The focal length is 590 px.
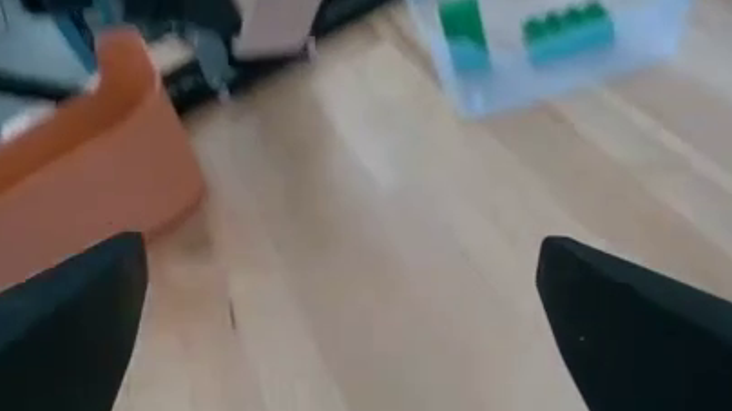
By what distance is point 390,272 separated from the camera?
41.3 centimetres

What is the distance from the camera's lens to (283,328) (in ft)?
1.327

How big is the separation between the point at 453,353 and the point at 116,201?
27.7 centimetres

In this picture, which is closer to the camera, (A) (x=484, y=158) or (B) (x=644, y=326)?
(B) (x=644, y=326)

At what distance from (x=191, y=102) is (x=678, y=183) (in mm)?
447

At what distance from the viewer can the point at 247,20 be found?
0.706 feet

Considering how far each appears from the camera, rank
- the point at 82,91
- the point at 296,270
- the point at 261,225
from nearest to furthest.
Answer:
the point at 296,270
the point at 261,225
the point at 82,91

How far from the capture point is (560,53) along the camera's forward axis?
1.511 ft

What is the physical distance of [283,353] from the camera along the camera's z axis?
0.392 meters

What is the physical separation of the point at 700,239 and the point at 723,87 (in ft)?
0.444

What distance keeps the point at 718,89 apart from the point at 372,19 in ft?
1.065

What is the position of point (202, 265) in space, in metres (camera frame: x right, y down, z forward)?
(-0.133, 0.048, 0.463)

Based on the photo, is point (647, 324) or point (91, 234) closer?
point (647, 324)

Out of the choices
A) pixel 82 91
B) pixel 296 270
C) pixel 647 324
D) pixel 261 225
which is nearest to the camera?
pixel 647 324

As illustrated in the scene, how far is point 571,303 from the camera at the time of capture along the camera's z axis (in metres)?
0.104

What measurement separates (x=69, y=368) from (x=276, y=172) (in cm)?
43.6

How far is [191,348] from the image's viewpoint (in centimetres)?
41.4

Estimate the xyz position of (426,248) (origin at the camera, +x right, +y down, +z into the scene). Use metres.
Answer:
(0.040, 0.029, 0.418)

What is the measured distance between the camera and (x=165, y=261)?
1.556ft

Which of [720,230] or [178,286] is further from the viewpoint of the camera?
[178,286]

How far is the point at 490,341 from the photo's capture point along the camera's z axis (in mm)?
364

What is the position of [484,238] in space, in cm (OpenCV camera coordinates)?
(7.8, 2.1, 41.3)

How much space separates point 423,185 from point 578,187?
0.351ft
